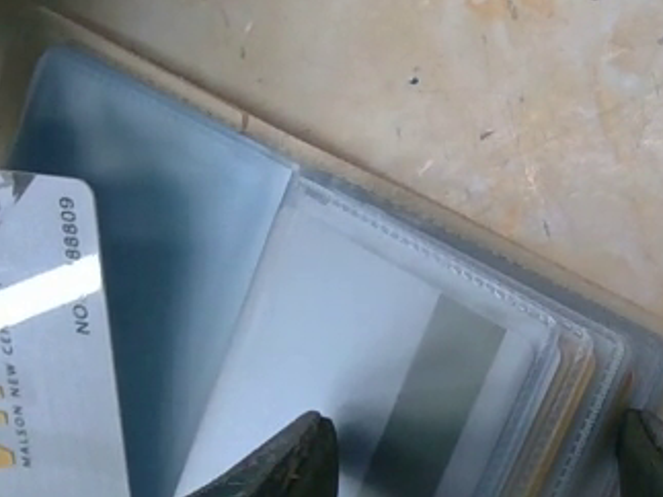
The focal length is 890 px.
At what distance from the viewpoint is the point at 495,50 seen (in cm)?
15.4

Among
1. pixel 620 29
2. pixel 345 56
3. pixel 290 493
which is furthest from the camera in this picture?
pixel 345 56

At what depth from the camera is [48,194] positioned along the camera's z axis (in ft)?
0.530

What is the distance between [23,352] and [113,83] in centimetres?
5.5

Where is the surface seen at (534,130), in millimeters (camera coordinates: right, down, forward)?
(35, -20, 151)

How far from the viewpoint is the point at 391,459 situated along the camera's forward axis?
14.5cm

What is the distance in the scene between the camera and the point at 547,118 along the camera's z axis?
5.91 inches

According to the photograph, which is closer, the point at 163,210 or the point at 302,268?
the point at 302,268

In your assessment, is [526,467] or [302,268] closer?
[526,467]

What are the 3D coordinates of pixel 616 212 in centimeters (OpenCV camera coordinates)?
(4.8, -0.6, 14.5)

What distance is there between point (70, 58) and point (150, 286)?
4.9 cm

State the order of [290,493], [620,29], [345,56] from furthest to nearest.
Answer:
[345,56] → [620,29] → [290,493]

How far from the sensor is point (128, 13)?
191 millimetres

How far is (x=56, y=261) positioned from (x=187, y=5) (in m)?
0.056

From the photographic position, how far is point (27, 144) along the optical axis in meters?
0.196

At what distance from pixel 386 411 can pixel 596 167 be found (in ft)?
0.177

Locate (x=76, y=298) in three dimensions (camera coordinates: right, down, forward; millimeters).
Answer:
(-44, 9, 167)

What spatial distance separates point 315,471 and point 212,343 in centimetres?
5.5

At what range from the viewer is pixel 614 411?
0.447 feet

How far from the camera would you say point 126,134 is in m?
0.185

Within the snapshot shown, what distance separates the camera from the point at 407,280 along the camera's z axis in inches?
5.62

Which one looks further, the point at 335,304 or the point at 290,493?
the point at 335,304
